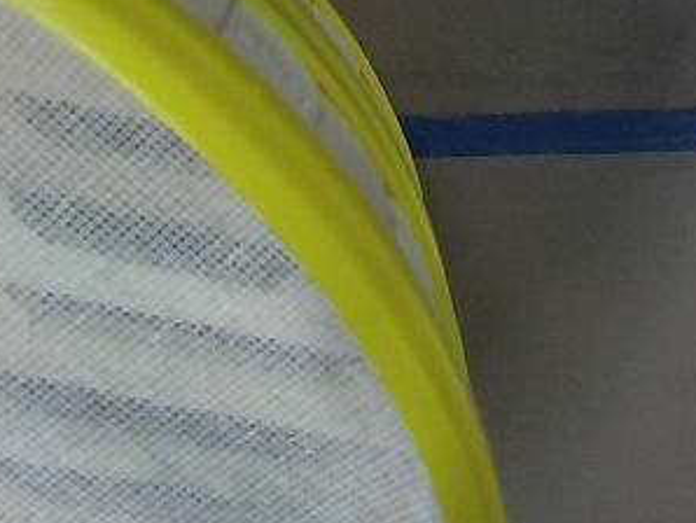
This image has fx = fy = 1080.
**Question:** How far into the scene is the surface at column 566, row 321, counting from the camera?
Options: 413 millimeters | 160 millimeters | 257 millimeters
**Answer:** 257 millimeters

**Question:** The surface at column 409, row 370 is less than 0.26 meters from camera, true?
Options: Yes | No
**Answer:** Yes

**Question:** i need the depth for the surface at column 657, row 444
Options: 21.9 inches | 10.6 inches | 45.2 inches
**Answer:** 10.6 inches

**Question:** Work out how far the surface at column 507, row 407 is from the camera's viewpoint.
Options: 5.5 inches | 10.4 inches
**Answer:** 10.4 inches

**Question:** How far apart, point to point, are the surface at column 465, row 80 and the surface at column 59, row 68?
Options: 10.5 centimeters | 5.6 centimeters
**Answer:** 10.5 centimeters

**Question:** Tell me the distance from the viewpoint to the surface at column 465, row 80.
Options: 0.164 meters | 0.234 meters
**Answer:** 0.234 meters

